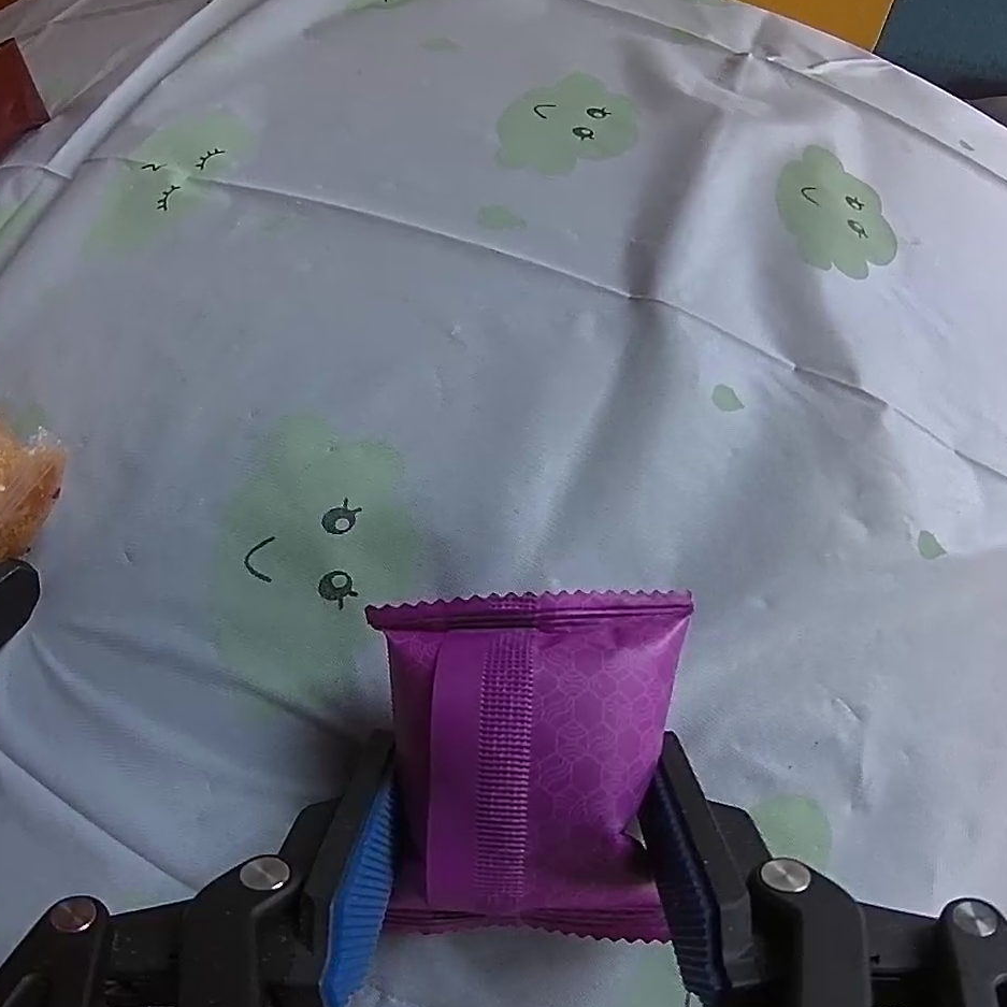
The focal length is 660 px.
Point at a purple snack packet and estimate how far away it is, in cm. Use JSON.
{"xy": [528, 703], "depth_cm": 9.7}
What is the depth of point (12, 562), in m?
0.114
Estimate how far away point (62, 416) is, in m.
0.139
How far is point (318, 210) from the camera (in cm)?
16.2
